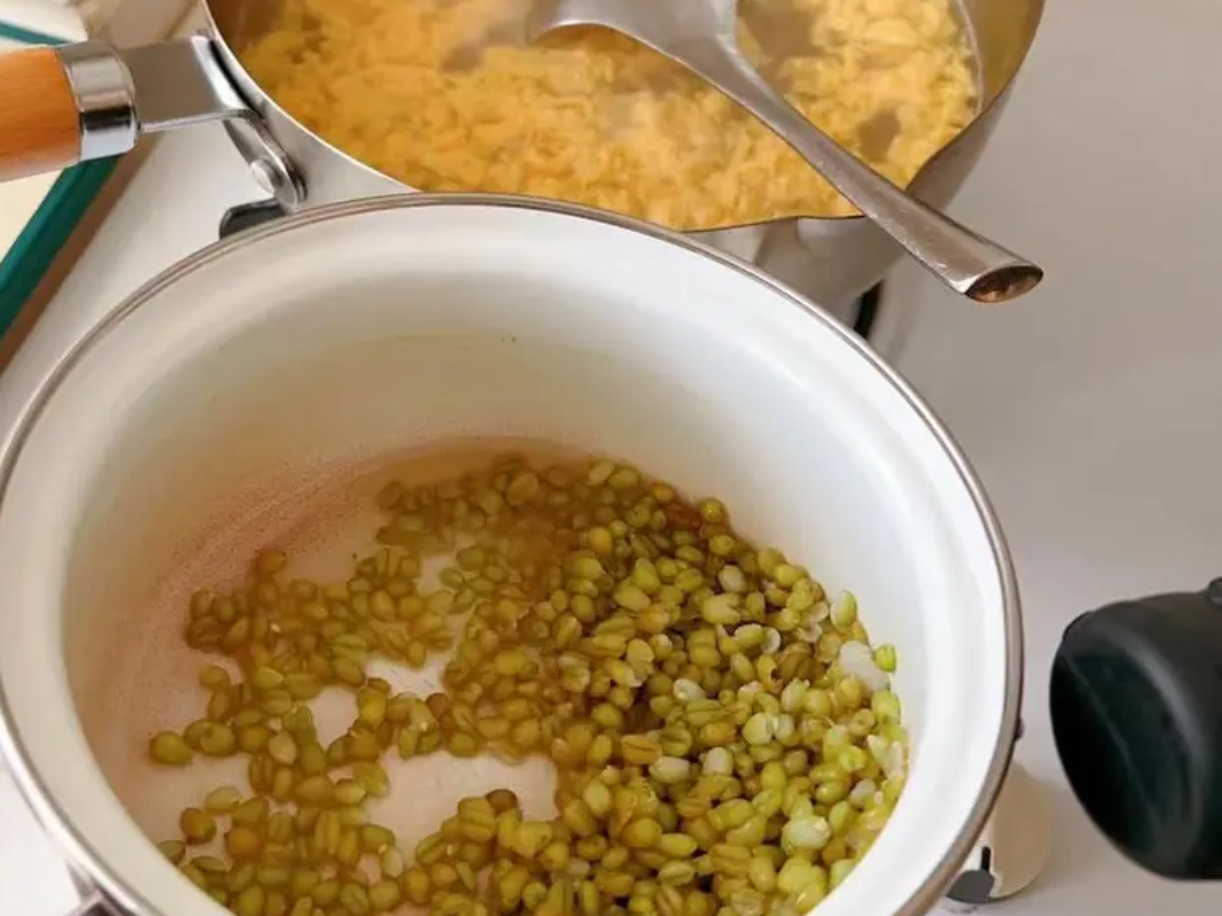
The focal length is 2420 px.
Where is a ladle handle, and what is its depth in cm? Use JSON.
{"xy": [878, 195], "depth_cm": 57.2}
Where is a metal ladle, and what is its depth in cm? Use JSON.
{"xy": [710, 50], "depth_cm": 64.9}
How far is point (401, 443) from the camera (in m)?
0.589
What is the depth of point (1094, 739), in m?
0.474
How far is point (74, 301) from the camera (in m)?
0.660
